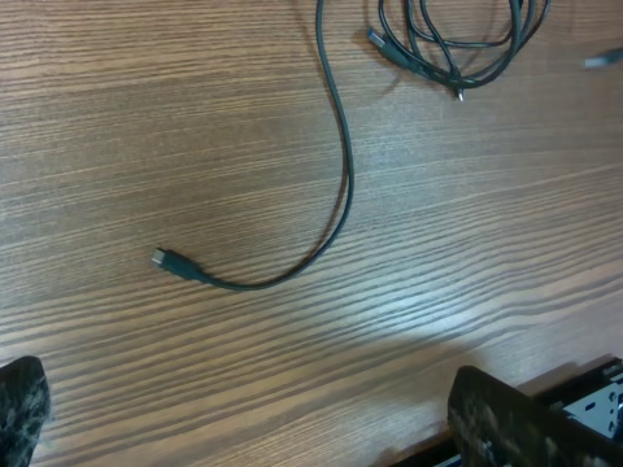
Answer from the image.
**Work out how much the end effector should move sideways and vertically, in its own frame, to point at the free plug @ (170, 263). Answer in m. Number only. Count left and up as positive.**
(+0.05, -0.07)

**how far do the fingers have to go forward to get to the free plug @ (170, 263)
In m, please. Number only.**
0.17

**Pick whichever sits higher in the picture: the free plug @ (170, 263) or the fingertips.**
the free plug @ (170, 263)

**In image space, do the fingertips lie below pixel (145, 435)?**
no

